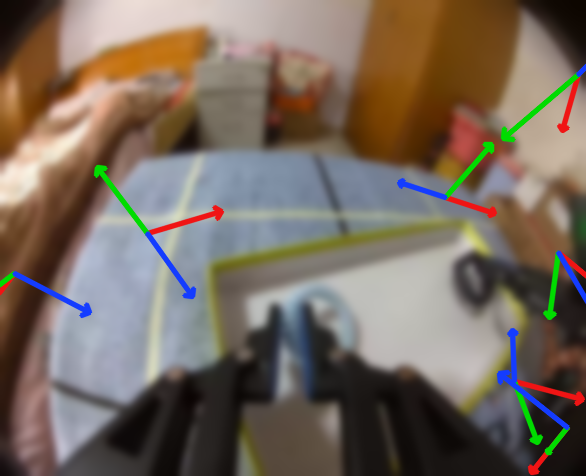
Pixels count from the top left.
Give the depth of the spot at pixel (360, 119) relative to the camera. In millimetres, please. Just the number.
1221
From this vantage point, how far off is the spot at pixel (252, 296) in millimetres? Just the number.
154
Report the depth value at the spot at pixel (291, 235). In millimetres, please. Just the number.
196
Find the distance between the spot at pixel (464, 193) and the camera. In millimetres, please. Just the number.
318
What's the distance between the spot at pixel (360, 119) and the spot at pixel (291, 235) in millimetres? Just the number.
1402
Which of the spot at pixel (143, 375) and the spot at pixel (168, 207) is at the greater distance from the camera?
spot at pixel (168, 207)
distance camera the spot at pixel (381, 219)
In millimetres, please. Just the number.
226
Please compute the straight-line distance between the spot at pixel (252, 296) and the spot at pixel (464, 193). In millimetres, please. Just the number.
416
